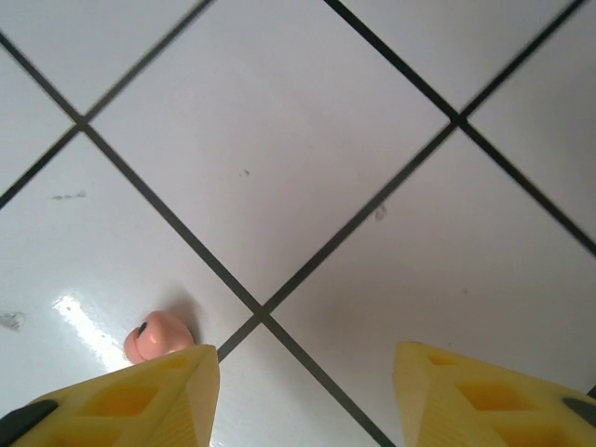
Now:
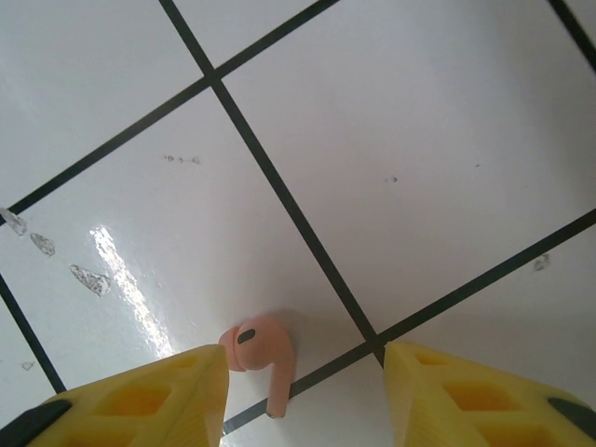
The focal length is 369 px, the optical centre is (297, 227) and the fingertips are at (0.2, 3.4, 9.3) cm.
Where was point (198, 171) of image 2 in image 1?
[85, 205]
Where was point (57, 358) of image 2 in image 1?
out of view
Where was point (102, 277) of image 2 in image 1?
[17, 313]
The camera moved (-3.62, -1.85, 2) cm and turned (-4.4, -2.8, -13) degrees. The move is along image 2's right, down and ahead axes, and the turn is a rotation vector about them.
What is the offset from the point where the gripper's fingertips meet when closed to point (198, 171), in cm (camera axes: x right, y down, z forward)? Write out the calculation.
Match in image 1: (85, 205)
Lens distortion: small
With the camera's turn undone = (85, 205) rotated by (4.4, 2.8, 13) degrees = (119, 133)
Shift in x = 119 - 198 = -79 px
Pixels from centre = 119 - 297 = -178 px
Depth = (focal length * move right - pixels from centre * move ahead) / shift = (369 * (-3.62) - (-178) * 2) / (-79) = (-1335.78 - (-356)) / (-79) = -979.78 / (-79) = 12.4 cm
Right of the camera = (x - centre x) * depth / focal length = (198 - 297) * 12.4 / 369 = -3.3 cm
Down from the camera = (y - centre y) * depth / focal length = (171 - 227) * 12.4 / 369 = -1.9 cm
From the fingertips = (right, down, depth) - fingertips = (-3.3, -1.9, 12.4) - (0.2, 3.4, 9.3) = (-3.5, -5.3, 3.1) cm
Between the fingers? no
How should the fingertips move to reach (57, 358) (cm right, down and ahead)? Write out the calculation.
Match in image 1: out of view, so can't triangulate
Depth by eye ~ 12.4 cm
Right of the camera ~ -8.2 cm
Down from the camera ~ 4.5 cm
From the fingertips = (right, down, depth) - fingertips = (-8.2, 4.5, 12.4) - (0.2, 3.4, 9.3) = (-8.4, 1.1, 3.1) cm
Between the fingers? no
